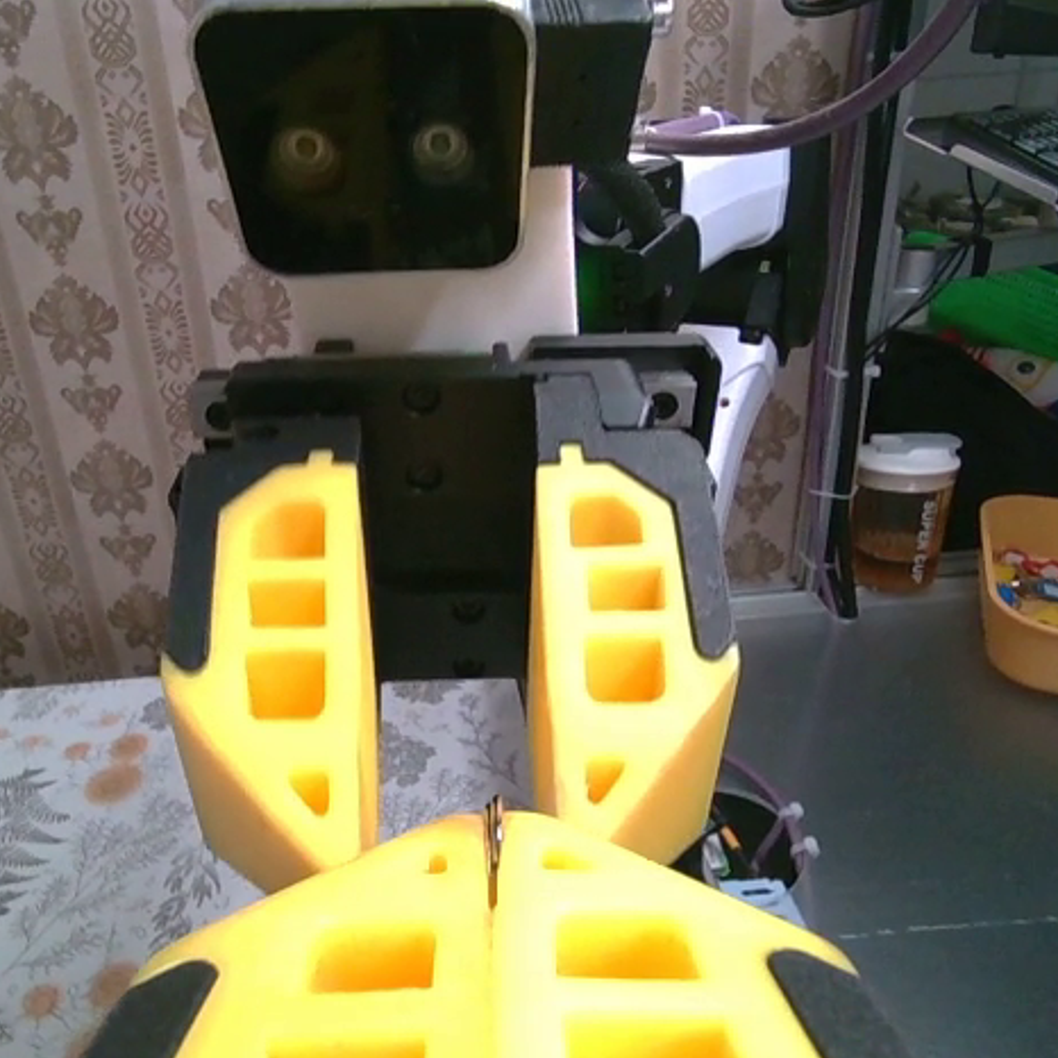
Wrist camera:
At its longest, the cup measures roughly 14.2 cm.
The real width of the cup is roughly 8.2 cm.
The scene depth at the cup is 76.4 cm.
